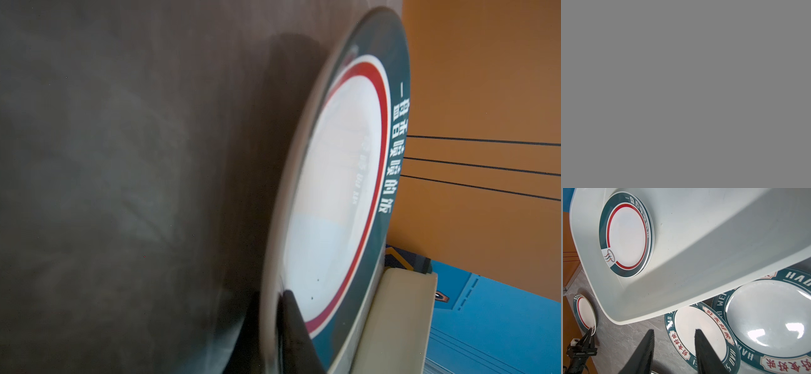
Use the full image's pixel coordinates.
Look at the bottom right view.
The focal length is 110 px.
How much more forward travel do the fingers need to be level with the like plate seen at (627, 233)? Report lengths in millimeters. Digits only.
251
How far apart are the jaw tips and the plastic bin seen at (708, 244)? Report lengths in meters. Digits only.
0.177
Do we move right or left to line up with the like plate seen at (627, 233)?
left
